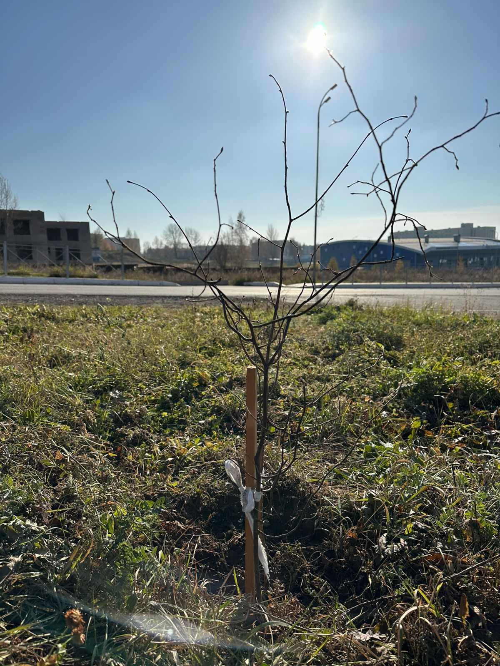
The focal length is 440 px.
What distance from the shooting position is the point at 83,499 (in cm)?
238

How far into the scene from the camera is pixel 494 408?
3.79 m

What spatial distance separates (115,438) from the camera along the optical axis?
3.31 meters

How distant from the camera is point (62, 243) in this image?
135ft

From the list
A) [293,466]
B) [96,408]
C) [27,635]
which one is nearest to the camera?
[27,635]

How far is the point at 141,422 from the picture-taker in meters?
3.55

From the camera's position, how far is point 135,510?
241 cm

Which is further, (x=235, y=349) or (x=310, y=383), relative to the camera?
(x=235, y=349)

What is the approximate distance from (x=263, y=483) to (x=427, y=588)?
33.2 inches

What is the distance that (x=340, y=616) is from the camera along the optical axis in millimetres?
1917

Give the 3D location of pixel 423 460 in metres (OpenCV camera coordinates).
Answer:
(1.12, 0.82, 2.84)

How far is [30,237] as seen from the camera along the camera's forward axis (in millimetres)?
39562

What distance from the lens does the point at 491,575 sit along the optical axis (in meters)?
2.01

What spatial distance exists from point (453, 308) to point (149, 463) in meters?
7.76

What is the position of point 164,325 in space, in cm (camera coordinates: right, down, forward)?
(-127, -11, 654)

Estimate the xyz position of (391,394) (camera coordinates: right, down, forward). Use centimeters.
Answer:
(113, 49, 351)

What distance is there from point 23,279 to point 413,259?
3886 cm

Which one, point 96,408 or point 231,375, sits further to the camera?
point 231,375

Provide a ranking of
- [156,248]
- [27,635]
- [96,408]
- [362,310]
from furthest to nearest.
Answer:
1. [156,248]
2. [362,310]
3. [96,408]
4. [27,635]

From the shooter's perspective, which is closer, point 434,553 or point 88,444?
point 434,553

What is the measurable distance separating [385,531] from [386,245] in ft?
159

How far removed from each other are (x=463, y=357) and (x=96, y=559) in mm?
4248

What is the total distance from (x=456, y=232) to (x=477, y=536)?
71.9 metres
